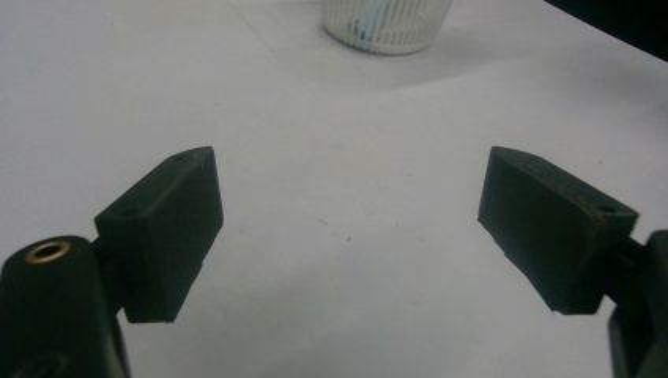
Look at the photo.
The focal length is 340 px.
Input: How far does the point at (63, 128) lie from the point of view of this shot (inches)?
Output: ~7.6 inches.
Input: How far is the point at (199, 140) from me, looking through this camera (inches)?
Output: ~8.2 inches.
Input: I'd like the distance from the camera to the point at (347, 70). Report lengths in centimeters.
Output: ~29.9 centimeters.
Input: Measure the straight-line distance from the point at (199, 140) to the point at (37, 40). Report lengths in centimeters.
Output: ~15.4 centimeters.
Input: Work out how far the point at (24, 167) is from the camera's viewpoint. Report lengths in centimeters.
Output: ~17.1 centimeters.
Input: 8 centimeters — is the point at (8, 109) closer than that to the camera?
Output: Nope.
